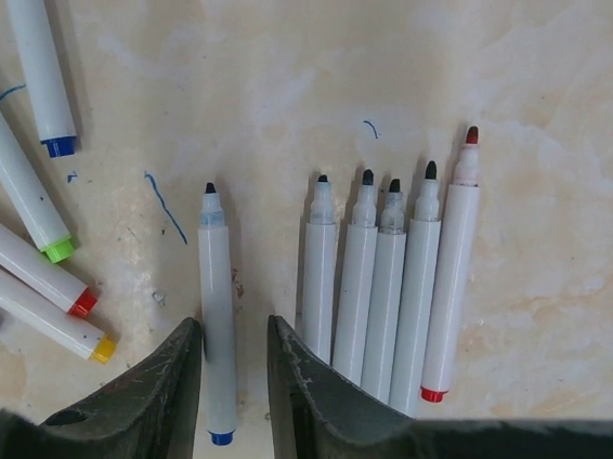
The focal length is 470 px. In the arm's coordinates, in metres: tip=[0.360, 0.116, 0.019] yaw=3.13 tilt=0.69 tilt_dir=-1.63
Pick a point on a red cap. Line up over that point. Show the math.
Red cap: at (86, 302)
Spot straight below the gripper: (234, 327)
Error right in the picture ≈ -0.045 m
Error up in the picture ≈ 0.009 m
Picture right, in the arm's axes = (cos(yaw), sin(yaw)) = (cos(3.13), sin(3.13)) = (-1.000, 0.012)
Picture up, in the arm's axes = (-sin(yaw), cos(yaw)) = (-0.012, -1.000)
Move = error right · picture right + error up · picture up = -0.045 · (-1.000, 0.012) + 0.009 · (-0.012, -1.000) = (0.045, -0.010) m
New position = tip + move = (0.360, 0.116) + (0.045, -0.010) = (0.405, 0.106) m
Length of the move = √(0.045² + (-0.010)²) = 0.046 m
Lined up before the move (within 0.02 m)? 0.046 ≥ 0.02, so no
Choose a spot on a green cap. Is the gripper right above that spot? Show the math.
Green cap: at (60, 249)
Spot straight below the gripper: (234, 327)
Error right in the picture ≈ -0.051 m
Error up in the picture ≈ 0.026 m
Picture right, in the arm's axes = (cos(yaw), sin(yaw)) = (cos(3.13), sin(3.13)) = (-1.000, 0.012)
Picture up, in the arm's axes = (-sin(yaw), cos(yaw)) = (-0.012, -1.000)
Move = error right · picture right + error up · picture up = -0.051 · (-1.000, 0.012) + 0.026 · (-0.012, -1.000) = (0.051, -0.027) m
New position = tip + move = (0.360, 0.116) + (0.051, -0.027) = (0.411, 0.089) m
Length of the move = √(0.051² + (-0.027)²) = 0.058 m
Lined up (within 0.02 m)? 0.058 ≥ 0.02, so no
